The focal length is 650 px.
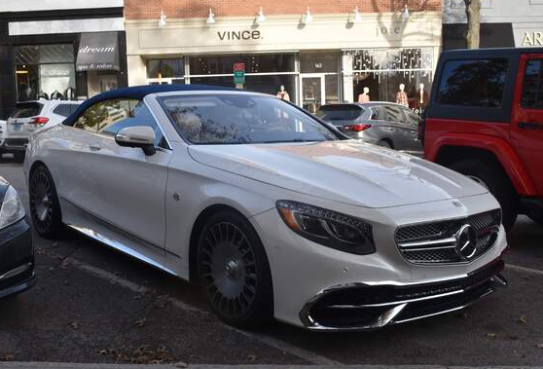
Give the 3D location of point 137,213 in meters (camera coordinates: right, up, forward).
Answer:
(-1.03, -0.22, 4.97)

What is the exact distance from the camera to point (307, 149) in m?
4.73

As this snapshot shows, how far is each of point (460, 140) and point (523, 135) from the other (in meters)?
0.71

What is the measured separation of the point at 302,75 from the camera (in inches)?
959

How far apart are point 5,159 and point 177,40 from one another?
800 centimetres

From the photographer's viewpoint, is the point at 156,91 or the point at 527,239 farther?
the point at 527,239

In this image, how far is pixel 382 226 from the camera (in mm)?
3676

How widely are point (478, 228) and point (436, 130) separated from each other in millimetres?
3060

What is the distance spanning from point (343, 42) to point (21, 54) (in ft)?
39.2

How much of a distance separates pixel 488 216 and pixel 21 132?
14.5 m

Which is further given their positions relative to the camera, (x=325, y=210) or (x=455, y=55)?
(x=455, y=55)

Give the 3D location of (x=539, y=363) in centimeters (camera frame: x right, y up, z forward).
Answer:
(156, -104, 379)

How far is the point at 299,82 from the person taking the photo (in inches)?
958

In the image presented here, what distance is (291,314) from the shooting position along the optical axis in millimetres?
3768

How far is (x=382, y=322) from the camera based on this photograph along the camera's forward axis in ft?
12.0

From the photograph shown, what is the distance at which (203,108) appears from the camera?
5.18 m

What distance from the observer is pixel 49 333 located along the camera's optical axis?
14.1 feet

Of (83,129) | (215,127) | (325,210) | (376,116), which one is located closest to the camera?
(325,210)

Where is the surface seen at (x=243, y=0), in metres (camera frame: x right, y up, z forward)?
(-1.01, 6.72, 23.77)

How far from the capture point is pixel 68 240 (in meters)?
6.61

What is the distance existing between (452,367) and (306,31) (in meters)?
21.2

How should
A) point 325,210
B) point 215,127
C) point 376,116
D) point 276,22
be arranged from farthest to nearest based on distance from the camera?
1. point 276,22
2. point 376,116
3. point 215,127
4. point 325,210
